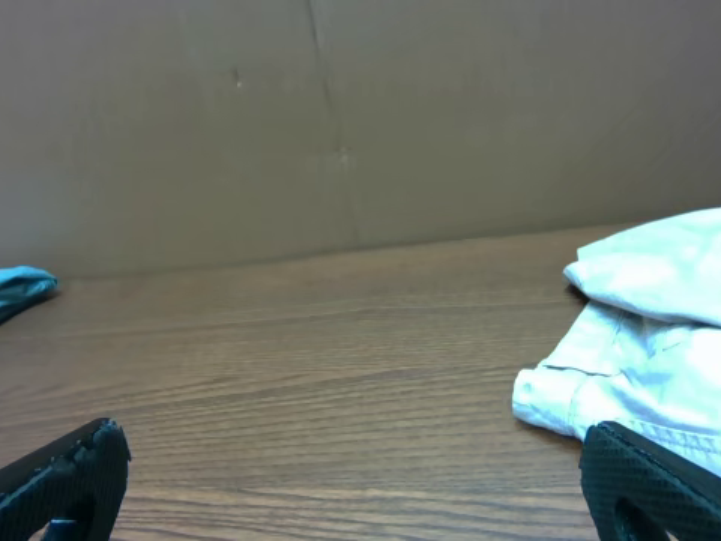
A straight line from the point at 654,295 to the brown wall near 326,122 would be 38.8 cm long.
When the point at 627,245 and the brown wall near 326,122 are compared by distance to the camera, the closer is the point at 627,245.
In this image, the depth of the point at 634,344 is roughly 35.0 cm.
